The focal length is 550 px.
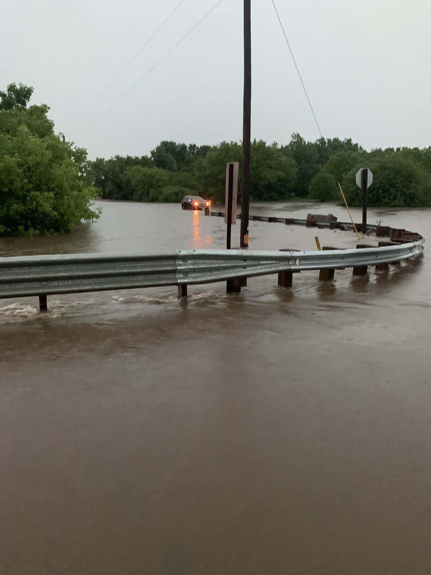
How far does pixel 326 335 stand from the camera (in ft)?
21.6

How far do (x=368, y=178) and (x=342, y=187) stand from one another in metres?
51.7

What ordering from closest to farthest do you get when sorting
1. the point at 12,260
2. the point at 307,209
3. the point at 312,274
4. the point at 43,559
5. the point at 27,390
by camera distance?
the point at 43,559 → the point at 27,390 → the point at 12,260 → the point at 312,274 → the point at 307,209

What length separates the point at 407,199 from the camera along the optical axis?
6531 cm

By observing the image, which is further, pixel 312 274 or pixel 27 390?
pixel 312 274

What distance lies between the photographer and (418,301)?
8748 mm

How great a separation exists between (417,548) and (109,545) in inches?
59.4

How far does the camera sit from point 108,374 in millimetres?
5159

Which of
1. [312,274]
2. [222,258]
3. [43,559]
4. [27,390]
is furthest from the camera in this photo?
[312,274]

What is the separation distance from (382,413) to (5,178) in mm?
21618

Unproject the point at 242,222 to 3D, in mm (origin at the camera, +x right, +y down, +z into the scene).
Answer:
(908, -2226, 18812)

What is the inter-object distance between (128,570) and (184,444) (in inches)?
49.5

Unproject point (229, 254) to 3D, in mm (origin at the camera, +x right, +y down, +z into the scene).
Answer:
(217, -523, 8672)

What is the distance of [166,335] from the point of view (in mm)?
6595

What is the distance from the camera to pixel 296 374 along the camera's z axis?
5.18 m

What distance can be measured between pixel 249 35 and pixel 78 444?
17281 millimetres

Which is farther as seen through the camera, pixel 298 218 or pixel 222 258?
pixel 298 218

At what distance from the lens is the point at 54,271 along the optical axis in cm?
715

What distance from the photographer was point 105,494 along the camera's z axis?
313 cm

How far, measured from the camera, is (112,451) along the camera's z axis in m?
3.66

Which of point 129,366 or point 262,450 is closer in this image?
point 262,450

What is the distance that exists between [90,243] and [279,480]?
18.4m

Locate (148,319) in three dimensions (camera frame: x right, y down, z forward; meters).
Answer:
(-0.90, 0.43, 7.39)
